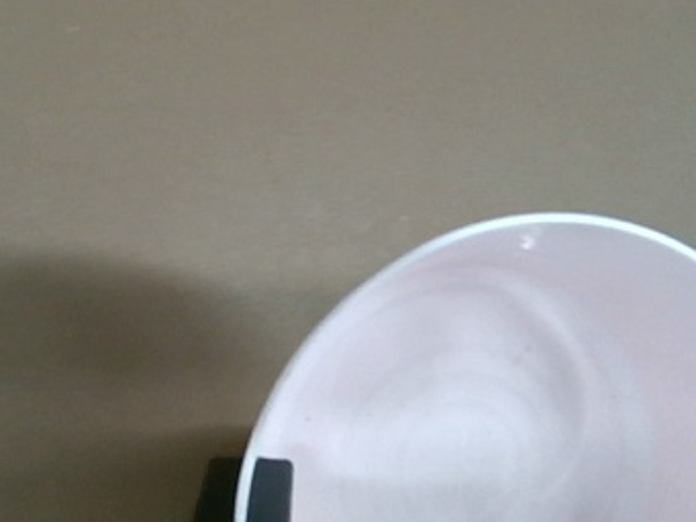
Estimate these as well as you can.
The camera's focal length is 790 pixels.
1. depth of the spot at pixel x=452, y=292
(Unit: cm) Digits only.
19.2
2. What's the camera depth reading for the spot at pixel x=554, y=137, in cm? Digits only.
33.1
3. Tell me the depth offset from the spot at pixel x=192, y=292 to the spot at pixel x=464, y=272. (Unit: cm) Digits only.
-7.2
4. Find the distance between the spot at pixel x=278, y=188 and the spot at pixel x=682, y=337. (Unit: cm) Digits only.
14.1
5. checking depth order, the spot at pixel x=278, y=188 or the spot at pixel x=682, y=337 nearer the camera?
spot at pixel x=682, y=337
